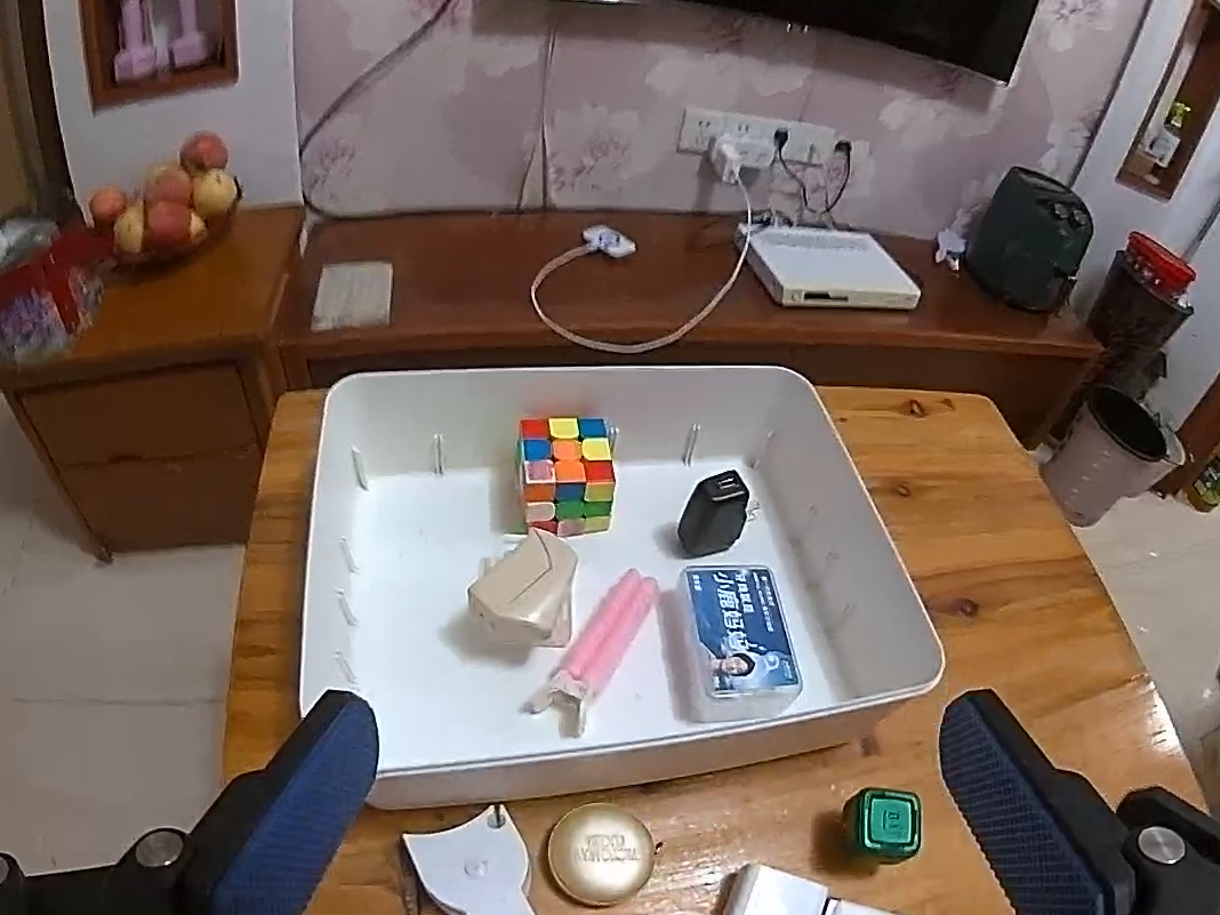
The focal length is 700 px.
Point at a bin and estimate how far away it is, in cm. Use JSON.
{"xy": [1121, 457], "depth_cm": 132.1}
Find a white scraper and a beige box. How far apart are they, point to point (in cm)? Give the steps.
White scraper: at (475, 875), depth ≈ 27.9 cm
Beige box: at (522, 591), depth ≈ 35.4 cm
Offset in the image plane ≈ 12.4 cm
Depth offset = 35.4 - 27.9 = 7.5 cm
Straight-line distance = √(offset in the image plane² + depth offset²) = √(12.4² + 7.5²) = 14.5 cm
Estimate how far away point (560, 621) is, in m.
0.381
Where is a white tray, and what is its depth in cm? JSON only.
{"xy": [888, 579], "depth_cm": 37.4}
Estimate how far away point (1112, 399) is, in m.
1.441
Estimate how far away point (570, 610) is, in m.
0.387
